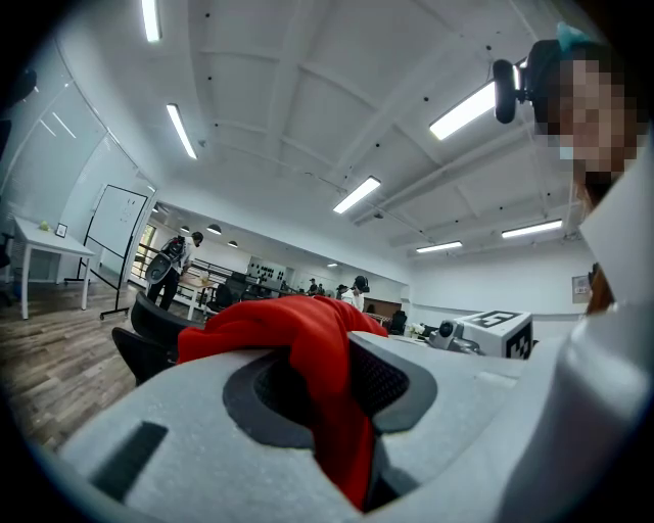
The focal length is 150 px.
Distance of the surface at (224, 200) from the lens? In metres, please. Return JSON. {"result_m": 3.43}
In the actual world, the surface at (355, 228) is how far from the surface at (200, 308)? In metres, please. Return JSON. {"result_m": 4.84}
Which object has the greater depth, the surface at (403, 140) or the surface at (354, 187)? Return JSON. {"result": "surface at (354, 187)"}
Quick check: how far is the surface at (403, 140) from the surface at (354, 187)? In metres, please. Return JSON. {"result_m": 1.60}
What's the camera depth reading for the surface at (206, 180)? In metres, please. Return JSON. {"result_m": 3.25}
